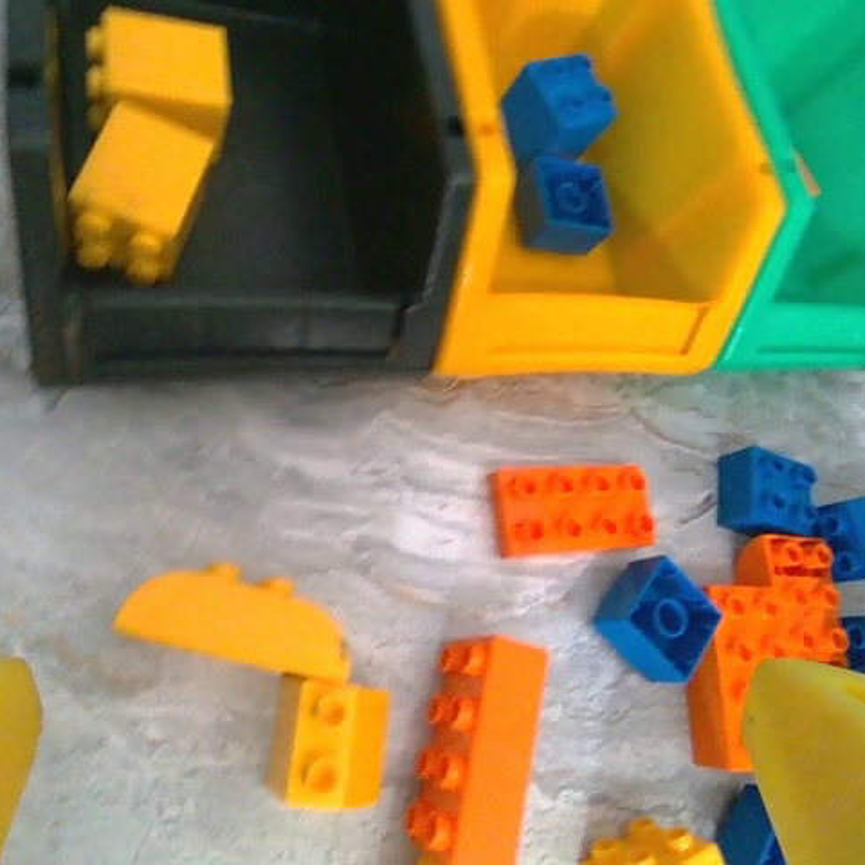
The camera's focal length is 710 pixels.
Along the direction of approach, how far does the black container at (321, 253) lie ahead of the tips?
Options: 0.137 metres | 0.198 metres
0.198 metres
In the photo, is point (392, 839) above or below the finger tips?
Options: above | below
below
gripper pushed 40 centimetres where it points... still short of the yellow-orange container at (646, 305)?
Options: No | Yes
No
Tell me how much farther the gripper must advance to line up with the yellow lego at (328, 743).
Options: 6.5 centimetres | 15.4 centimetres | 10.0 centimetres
6.5 centimetres
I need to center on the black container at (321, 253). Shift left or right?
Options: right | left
left
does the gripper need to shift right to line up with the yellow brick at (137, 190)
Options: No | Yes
No
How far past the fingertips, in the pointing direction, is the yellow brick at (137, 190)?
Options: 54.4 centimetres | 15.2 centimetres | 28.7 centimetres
15.2 centimetres
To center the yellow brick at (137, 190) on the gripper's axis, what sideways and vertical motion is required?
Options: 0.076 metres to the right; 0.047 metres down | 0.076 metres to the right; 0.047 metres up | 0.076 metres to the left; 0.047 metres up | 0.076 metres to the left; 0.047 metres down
0.076 metres to the left; 0.047 metres up
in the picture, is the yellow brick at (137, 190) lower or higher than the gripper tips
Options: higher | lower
higher
